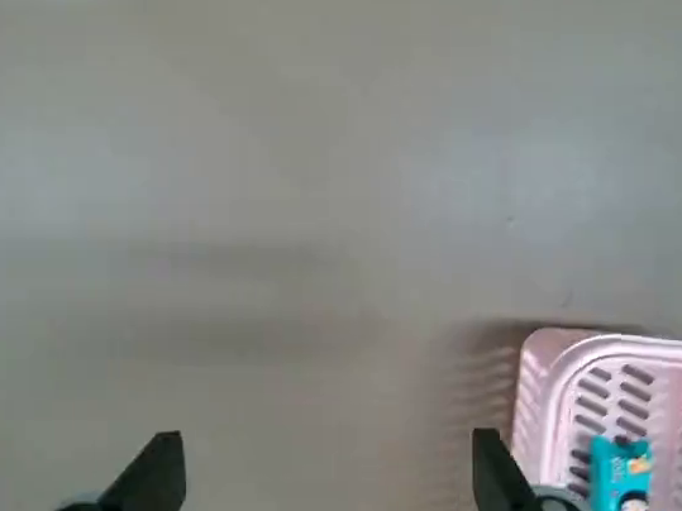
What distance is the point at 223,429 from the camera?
0.511m

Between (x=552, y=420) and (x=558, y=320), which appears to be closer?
(x=552, y=420)

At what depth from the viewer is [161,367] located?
0.511 m

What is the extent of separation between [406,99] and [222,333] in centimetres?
29.6

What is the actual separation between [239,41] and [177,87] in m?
0.076

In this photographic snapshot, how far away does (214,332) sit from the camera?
19.83 inches

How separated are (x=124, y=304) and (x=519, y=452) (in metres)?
0.418

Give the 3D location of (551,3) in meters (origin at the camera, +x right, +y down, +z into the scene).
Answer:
(0.197, -0.237, 0.451)

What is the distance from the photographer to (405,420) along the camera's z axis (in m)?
0.495

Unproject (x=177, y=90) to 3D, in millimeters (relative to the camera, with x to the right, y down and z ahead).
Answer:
(-160, -162, 487)

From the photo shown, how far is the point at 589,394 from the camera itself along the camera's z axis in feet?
1.569

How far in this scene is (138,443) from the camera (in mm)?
520

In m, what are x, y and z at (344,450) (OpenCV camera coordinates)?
(0.004, 0.202, 0.503)

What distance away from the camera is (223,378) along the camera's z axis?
50.7cm

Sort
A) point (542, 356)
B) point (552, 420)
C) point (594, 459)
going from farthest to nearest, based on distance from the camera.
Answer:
point (594, 459) > point (542, 356) > point (552, 420)

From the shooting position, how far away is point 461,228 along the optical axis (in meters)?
0.475

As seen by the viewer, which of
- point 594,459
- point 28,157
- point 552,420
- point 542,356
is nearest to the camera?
point 552,420

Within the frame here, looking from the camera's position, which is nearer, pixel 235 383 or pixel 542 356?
pixel 542 356

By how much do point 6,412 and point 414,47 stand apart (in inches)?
22.22

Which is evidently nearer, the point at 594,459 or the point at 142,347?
the point at 594,459

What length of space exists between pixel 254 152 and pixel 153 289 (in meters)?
0.173

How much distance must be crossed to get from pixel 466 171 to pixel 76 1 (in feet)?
1.364

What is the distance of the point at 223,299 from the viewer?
19.69 inches
